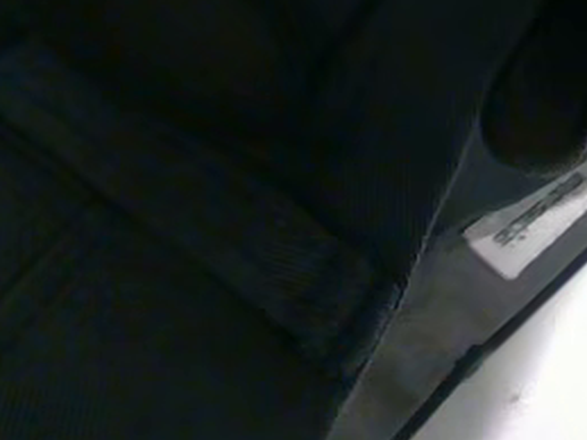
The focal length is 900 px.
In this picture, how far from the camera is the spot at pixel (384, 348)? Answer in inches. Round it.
around 7 inches

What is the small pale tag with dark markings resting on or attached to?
The pale tag is on the grey surface beside the dark material.

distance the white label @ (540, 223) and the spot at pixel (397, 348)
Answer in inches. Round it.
around 3 inches

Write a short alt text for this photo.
A dim, blurry close-up of dark material with a grey and white area at the right.

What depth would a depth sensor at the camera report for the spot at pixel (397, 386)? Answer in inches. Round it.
around 7 inches

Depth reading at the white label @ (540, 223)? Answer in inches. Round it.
around 9 inches

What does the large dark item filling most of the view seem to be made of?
Dark woven fabric

